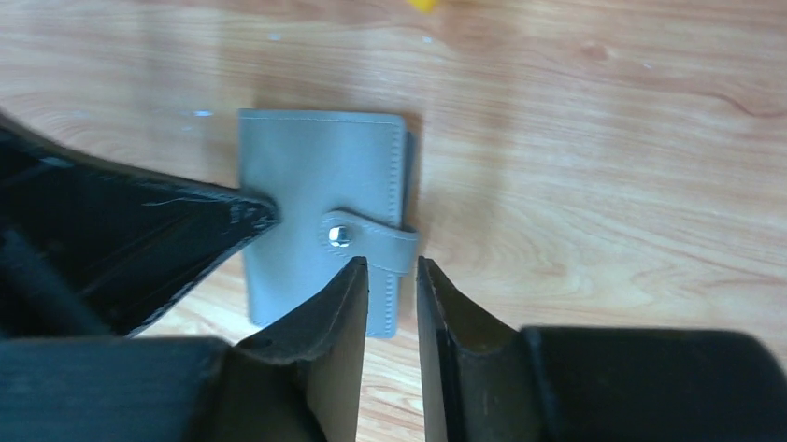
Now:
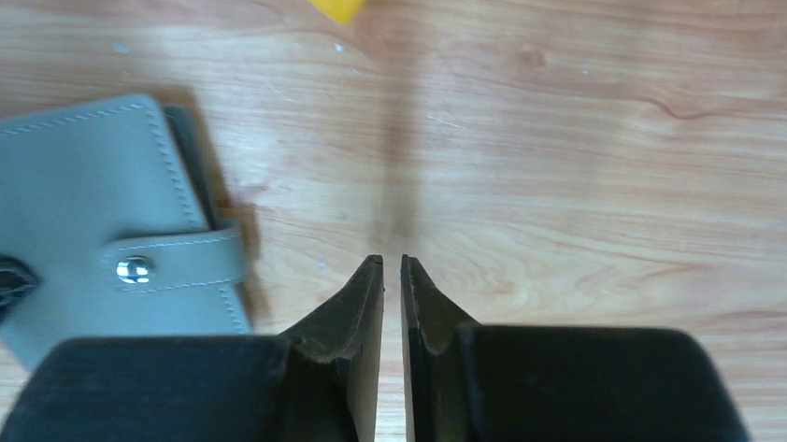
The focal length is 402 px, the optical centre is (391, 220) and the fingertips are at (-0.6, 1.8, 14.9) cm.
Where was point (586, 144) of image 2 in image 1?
[648, 136]
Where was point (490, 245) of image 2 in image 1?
[544, 224]
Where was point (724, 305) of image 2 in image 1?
out of view
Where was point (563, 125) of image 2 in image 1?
[624, 116]
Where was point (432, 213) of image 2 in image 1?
[493, 188]
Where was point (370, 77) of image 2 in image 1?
[450, 63]
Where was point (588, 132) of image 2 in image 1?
[650, 124]
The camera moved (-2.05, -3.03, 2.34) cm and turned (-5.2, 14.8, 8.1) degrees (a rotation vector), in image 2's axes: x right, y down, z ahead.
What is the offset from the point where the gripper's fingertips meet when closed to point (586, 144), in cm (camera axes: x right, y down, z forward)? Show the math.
Same point in image 1: (648, 136)
Lens distortion: small
Corrected for the turn = (648, 136) rotated by (5.2, -14.8, -8.1) degrees = (510, 83)
Shift in x = 510 - 586 = -76 px
Pixels from centre = 510 - 391 = 119 px
Depth = (focal length * move right - pixels from centre * move ahead) / shift = (402 * (-2.05) - 119 * 2.34) / (-76) = (-824.1 - 278.46) / (-76) = -1102.56 / (-76) = 14.5 cm
Right of the camera = (x - centre x) * depth / focal length = (586 - 391) * 14.5 / 402 = 7.0 cm
Down from the camera = (y - centre y) * depth / focal length = (144 - 220) * 14.5 / 402 = -2.7 cm
From the fingertips = (right, down, depth) - fingertips = (7.0, -2.7, 14.5) - (-0.6, 1.8, 14.9) = (7.6, -4.5, -0.4) cm
Between the fingers? no
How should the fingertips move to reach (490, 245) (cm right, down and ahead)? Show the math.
Same point in image 1: (544, 224)
Lens distortion: small
Corrected for the turn = (544, 224) rotated by (5.2, -14.8, -8.1) degrees = (431, 175)
Shift in y = 175 - 245 = -70 px
Pixels from centre = 175 - 220 = -45 px
Depth = (focal length * move down - pixels from centre * move ahead) / shift = (402 * (-3.03) - (-45) * 2.34) / (-70) = (-1218.06 - (-105.3)) / (-70) = -1112.76 / (-70) = 15.9 cm
Right of the camera = (x - centre x) * depth / focal length = (490 - 391) * 15.9 / 402 = 3.9 cm
Down from the camera = (y - centre y) * depth / focal length = (245 - 220) * 15.9 / 402 = 1.0 cm
From the fingertips = (right, down, depth) - fingertips = (3.9, 1.0, 15.9) - (-0.6, 1.8, 14.9) = (4.5, -0.8, 1.0) cm
Between the fingers? maybe
